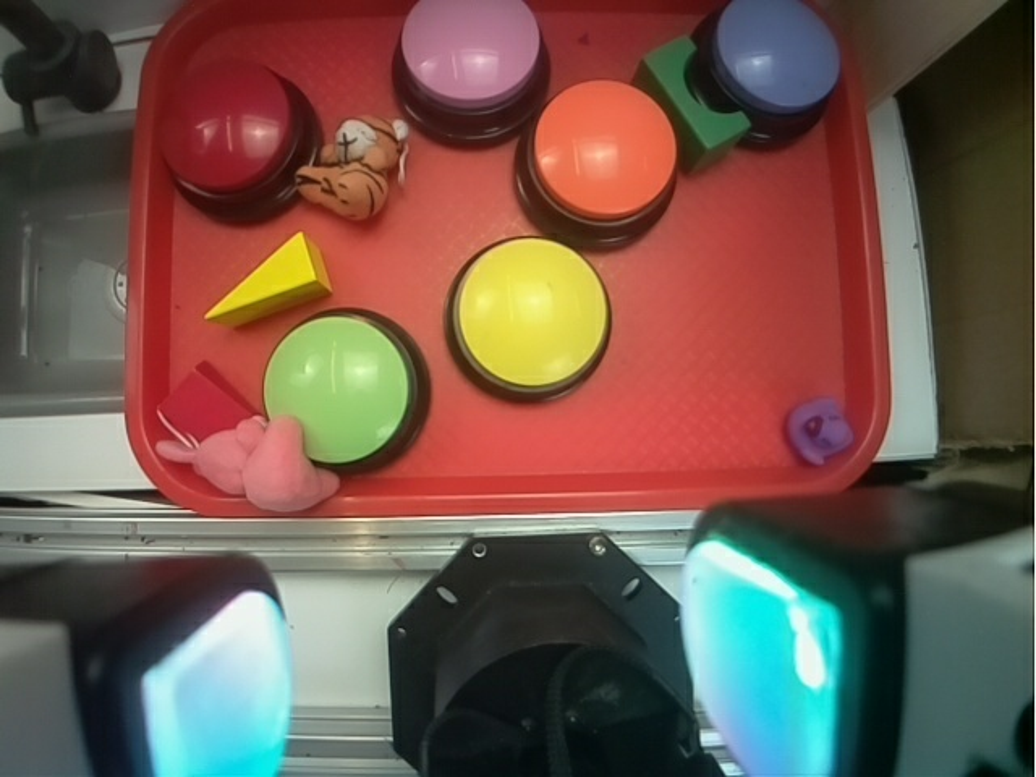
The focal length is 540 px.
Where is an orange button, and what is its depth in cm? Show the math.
Pixel: (601, 151)
Opposite edges: (528, 151), (677, 151)
Apparent size = 677 - 528 = 149 px
Physical size ~ 7.4 cm
Depth = focal length * physical size / apparent size = 540 * 7.4 / 149 = 26.8 cm
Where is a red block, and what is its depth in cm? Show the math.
Pixel: (199, 400)
Opposite edges: (183, 434), (231, 386)
Apparent size = sqrt((231 - 183)**2 + (434 - 386)**2) = 68 px
Physical size ~ 3.5 cm
Depth = focal length * physical size / apparent size = 540 * 3.5 / 68 = 27.8 cm
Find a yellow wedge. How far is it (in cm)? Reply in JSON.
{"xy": [274, 280], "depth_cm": 25.7}
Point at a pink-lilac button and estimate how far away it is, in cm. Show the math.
Pixel: (471, 52)
Opposite edges: (395, 71), (546, 71)
Apparent size = 546 - 395 = 151 px
Physical size ~ 7.8 cm
Depth = focal length * physical size / apparent size = 540 * 7.8 / 151 = 27.9 cm
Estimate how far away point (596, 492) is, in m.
0.272
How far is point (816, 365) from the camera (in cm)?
28.8
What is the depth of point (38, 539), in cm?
27.7
